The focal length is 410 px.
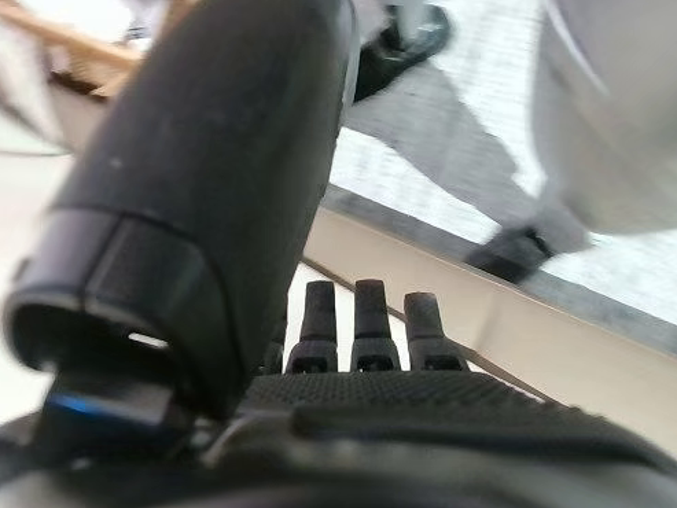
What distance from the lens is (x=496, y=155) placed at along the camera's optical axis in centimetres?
58.4

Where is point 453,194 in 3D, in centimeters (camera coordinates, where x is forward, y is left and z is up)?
(59.8, -16.2, 8.4)

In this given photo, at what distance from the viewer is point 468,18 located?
58.8cm

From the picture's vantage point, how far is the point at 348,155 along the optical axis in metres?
0.629

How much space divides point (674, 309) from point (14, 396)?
71.1 centimetres

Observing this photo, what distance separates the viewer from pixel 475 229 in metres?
0.593

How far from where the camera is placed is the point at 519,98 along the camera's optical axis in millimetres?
575

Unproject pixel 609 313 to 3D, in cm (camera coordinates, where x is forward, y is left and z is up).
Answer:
(55.8, -35.1, -7.8)

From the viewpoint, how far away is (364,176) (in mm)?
624

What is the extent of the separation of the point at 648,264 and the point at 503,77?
1.002 feet

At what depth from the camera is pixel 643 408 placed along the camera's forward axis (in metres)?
0.407

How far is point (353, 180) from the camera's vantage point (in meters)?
0.628

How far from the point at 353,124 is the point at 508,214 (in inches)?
10.08

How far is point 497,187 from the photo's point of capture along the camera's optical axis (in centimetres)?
58.5

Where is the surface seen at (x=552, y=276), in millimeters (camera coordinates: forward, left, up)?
(570, -285, -31)
